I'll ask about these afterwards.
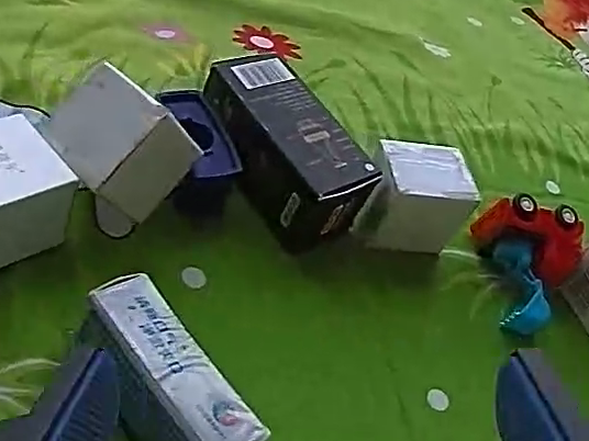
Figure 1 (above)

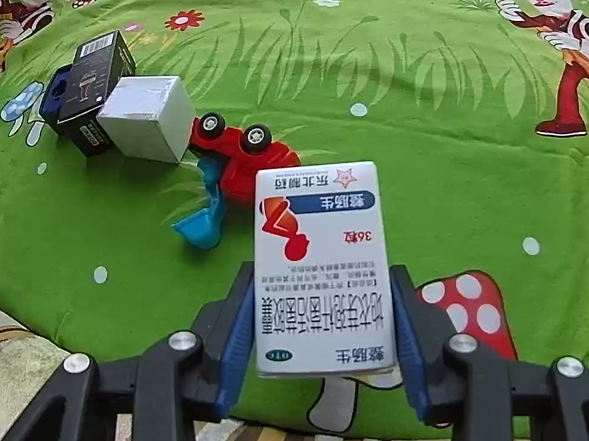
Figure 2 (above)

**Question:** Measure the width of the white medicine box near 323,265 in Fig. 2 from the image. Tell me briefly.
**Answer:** About 4.0 cm.

